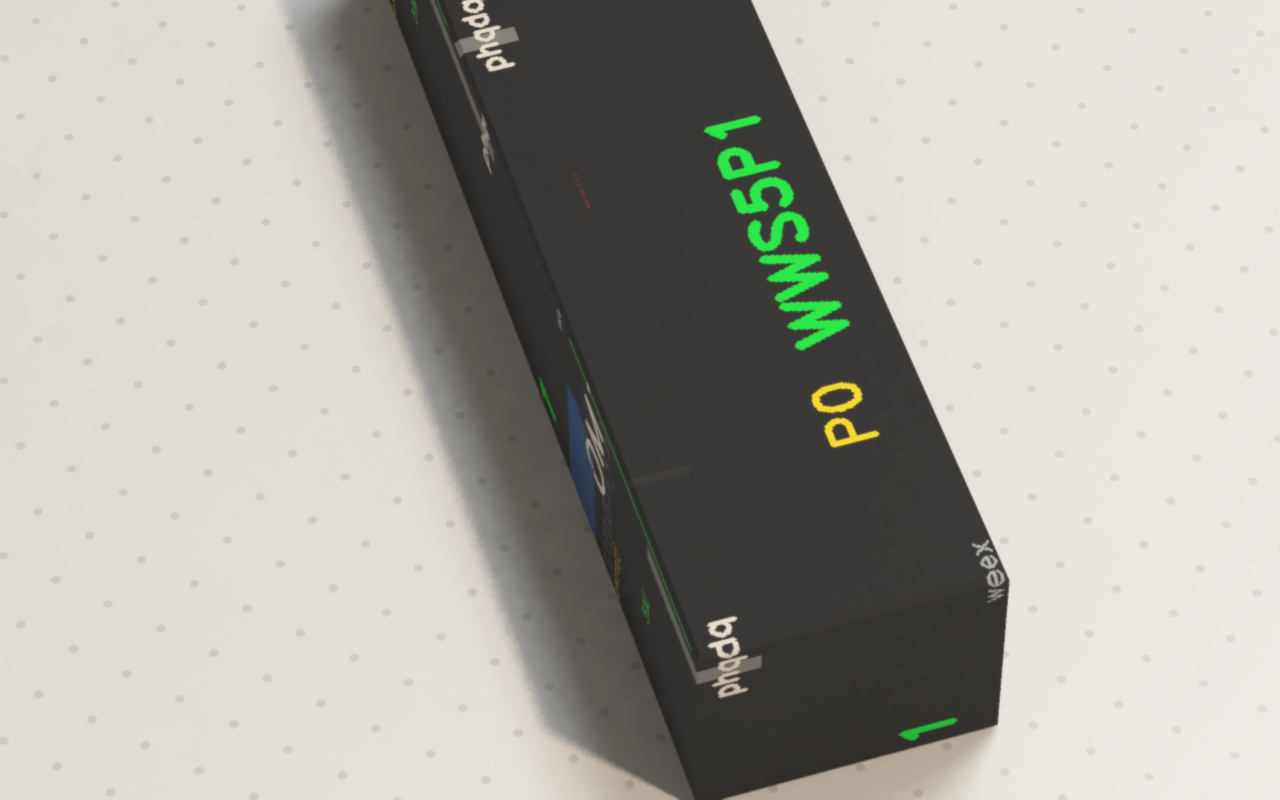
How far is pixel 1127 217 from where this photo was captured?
833mm

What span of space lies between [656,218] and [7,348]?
11.7cm

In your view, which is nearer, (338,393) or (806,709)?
(806,709)

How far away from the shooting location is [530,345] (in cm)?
80.7

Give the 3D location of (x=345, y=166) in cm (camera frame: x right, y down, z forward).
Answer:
(-5.1, -4.0, 84.2)

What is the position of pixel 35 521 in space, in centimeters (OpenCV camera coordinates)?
(-9.9, 2.0, 79.6)

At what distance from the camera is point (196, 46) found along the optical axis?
86.0 cm

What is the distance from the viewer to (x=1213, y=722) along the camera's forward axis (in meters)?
0.77

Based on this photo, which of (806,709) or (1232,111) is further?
(1232,111)

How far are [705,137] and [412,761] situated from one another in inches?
4.44

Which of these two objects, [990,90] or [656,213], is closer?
[656,213]

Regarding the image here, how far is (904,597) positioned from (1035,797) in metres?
0.05

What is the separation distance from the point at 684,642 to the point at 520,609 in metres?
0.06

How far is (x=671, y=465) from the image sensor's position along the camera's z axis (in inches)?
29.54

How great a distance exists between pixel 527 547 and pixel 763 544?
63 mm

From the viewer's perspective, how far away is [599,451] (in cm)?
76.6

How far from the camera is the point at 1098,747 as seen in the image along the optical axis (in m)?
0.77

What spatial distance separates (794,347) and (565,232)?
0.142 ft

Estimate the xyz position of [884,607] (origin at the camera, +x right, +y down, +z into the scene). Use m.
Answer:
(0.037, 0.031, 0.734)

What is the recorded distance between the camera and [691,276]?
2.538 ft

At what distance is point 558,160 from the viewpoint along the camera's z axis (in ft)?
2.59
